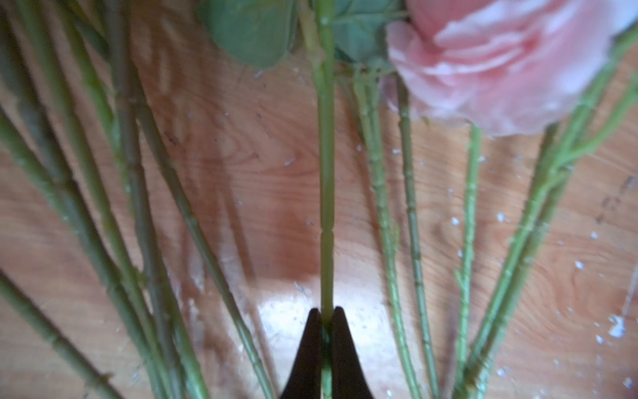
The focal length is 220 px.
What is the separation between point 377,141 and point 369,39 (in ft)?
0.130

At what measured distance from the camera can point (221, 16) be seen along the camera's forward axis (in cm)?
8.8

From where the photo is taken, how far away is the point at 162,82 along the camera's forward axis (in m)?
0.092

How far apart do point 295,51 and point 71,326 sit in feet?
0.494

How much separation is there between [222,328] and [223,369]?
2.2cm

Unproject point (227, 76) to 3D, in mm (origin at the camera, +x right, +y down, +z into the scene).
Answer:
(-40, -46, 95)

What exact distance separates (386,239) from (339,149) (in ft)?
0.161

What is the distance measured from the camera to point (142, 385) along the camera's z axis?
107mm

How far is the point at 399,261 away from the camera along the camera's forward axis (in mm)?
118

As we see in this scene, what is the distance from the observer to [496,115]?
2.54 inches

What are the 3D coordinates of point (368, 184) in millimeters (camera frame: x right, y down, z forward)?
(22, -4, 109)

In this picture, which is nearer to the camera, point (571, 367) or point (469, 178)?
point (469, 178)

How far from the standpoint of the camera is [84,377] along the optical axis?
8.4 cm

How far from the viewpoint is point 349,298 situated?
117 millimetres

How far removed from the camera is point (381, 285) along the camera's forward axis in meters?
0.118

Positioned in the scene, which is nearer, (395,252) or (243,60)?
(243,60)

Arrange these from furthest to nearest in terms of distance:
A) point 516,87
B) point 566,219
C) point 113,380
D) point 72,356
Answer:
1. point 566,219
2. point 113,380
3. point 72,356
4. point 516,87
